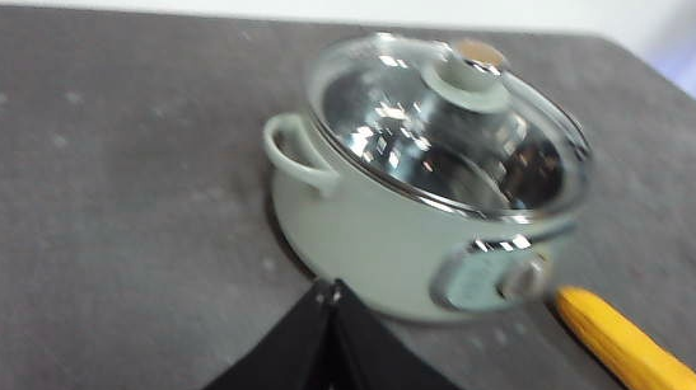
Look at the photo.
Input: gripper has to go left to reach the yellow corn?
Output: No
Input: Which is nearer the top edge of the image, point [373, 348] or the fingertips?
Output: The fingertips
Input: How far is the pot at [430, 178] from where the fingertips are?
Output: 44.6 cm
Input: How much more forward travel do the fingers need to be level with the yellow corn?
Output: 25.4 cm
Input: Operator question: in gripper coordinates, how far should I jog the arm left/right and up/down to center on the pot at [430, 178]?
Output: Right 10.0 cm and down 12.3 cm
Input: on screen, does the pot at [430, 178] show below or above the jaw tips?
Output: Above
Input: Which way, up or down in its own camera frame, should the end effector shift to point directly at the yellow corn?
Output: Down
